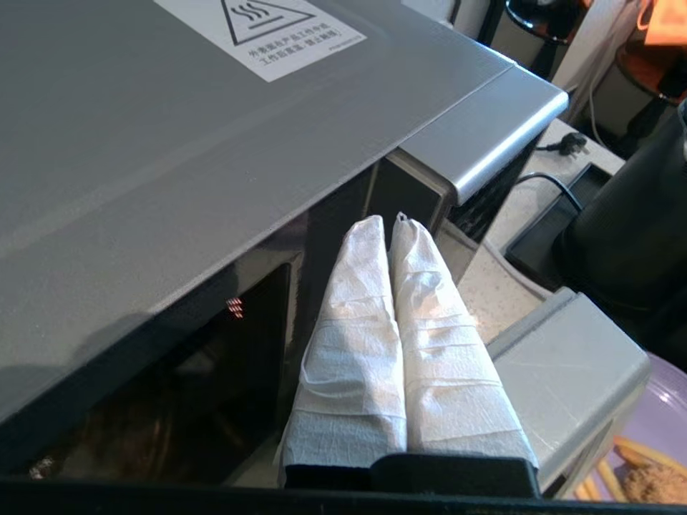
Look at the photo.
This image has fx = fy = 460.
The spot at 608,217 or the black round kettle @ 682,207, farther from camera?
(A) the spot at 608,217 (B) the black round kettle @ 682,207
A
Please report the distance between the lens and the spot at 644,216.
(A) 15 cm (B) 9 cm (C) 25 cm (D) 43 cm
D
which is deeper the spot at 449,58 or the spot at 653,441
(A) the spot at 449,58 (B) the spot at 653,441
B
Any idea how far the black round kettle @ 682,207 is from the spot at 644,216?
(A) 3 cm (B) 6 cm (C) 1 cm (D) 2 cm
A
Tell me the distance from the camera to the spot at 122,363.
(A) 3 cm (B) 2 cm (C) 6 cm (D) 10 cm
D
What's the distance from my viewpoint to the spot at 676,382?
(A) 30 cm (B) 42 cm
B
Tell me the distance from the viewpoint to the spot at 627,313.
(A) 33 cm (B) 47 cm
B
